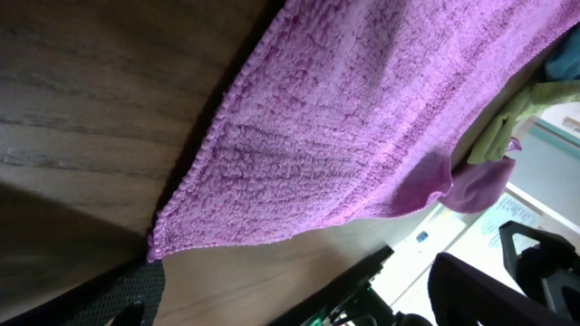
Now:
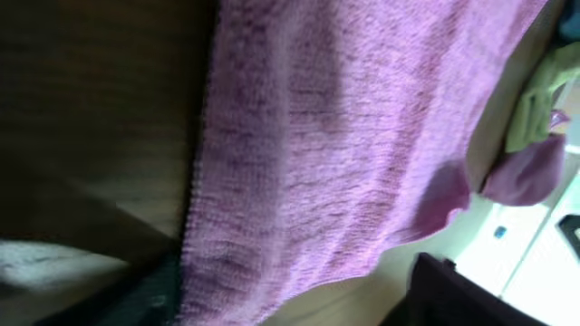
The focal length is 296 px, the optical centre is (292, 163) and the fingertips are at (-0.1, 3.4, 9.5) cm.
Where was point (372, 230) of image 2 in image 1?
[371, 189]
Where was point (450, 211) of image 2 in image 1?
[432, 193]
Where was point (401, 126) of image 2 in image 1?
[431, 99]
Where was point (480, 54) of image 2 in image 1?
[500, 62]
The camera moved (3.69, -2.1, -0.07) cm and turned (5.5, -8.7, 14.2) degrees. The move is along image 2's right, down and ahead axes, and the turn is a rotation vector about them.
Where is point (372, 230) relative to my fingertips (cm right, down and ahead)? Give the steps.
Match in image 1: (371, 189)
Lens distortion: small
With the camera's turn undone = (371, 189) rotated by (-5.5, 8.7, -14.2) degrees = (430, 193)
Shift in x = 430 - 372 = 58 px
Pixels from centre = 430 - 292 = 138 px
Depth = (focal length × move right - pixels from centre × move ahead) / shift = (296 × 3.69 - 138 × (-0.07)) / 58 = (1092.24 - (-9.66)) / 58 = 1101.9 / 58 = 19.0 cm
Right of the camera = (x - centre x) × depth / focal length = (372 - 292) × 19.0 / 296 = 5.1 cm
Down from the camera = (y - centre y) × depth / focal length = (230 - 163) × 19.0 / 296 = 4.3 cm
From the fingertips = (right, down, depth) - fingertips = (5.1, 4.3, 19.0) - (-0.1, 3.4, 9.5) = (5.2, 0.9, 9.5) cm
If I closed now, would that point be between the fingertips? no
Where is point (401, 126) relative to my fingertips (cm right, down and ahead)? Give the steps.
Match in image 1: (431, 99)
Lens distortion: small
With the camera's turn undone = (431, 99) rotated by (-5.5, 8.7, -14.2) degrees = (468, 84)
Shift in x = 468 - 401 = 67 px
Pixels from centre = 468 - 292 = 176 px
Depth = (focal length × move right - pixels from centre × move ahead) / shift = (296 × 3.69 - 176 × (-0.07)) / 67 = (1092.24 - (-12.32)) / 67 = 1104.56 / 67 = 16.5 cm
Right of the camera = (x - centre x) × depth / focal length = (401 - 292) × 16.5 / 296 = 6.1 cm
Down from the camera = (y - centre y) × depth / focal length = (126 - 163) × 16.5 / 296 = -2.1 cm
From the fingertips = (right, down, depth) - fingertips = (6.1, -2.1, 16.5) - (-0.1, 3.4, 9.5) = (6.2, -5.5, 7.0) cm
If I closed now, would that point be between the fingertips? no
